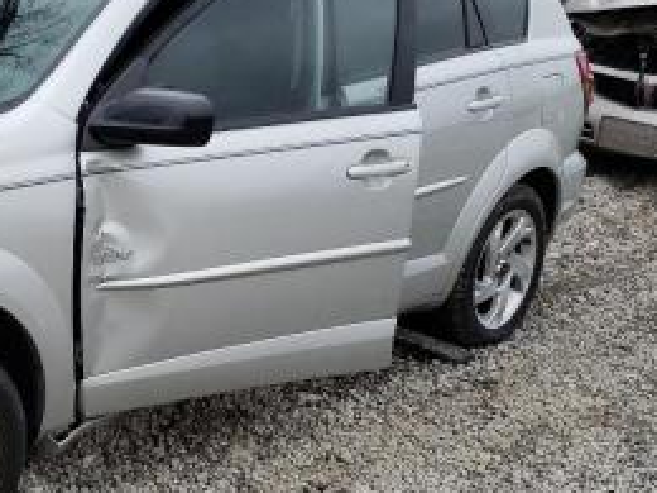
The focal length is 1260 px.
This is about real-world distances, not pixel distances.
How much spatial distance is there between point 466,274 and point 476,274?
3.6 inches

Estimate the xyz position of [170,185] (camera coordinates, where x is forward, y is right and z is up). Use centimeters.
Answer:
(334, -42, 16)

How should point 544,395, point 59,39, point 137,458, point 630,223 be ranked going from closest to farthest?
1. point 59,39
2. point 137,458
3. point 544,395
4. point 630,223

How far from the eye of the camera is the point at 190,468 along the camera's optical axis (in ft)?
12.9

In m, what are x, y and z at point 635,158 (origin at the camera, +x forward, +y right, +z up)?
(8.54, 1.96, 0.57)

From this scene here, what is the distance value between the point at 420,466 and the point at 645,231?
12.4ft

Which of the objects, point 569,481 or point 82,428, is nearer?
point 82,428

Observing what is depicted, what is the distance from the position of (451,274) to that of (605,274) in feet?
6.60

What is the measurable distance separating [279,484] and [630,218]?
175 inches

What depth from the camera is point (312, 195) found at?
3735 mm

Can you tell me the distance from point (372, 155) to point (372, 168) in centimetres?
4

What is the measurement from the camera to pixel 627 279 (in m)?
6.57

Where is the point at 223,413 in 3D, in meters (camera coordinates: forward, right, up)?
(4.32, -0.36, -0.57)

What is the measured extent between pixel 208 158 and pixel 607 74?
18.3 feet

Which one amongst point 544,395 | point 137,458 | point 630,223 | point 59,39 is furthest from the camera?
point 630,223

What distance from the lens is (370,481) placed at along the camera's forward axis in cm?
404

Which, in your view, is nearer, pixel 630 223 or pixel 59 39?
pixel 59 39

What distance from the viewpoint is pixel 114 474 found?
3.81 m

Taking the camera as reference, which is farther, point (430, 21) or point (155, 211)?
point (430, 21)

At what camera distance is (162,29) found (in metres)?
3.44

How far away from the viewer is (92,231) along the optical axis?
10.5 ft

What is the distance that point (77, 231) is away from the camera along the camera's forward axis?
3.17 m

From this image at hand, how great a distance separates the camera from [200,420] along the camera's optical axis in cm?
423
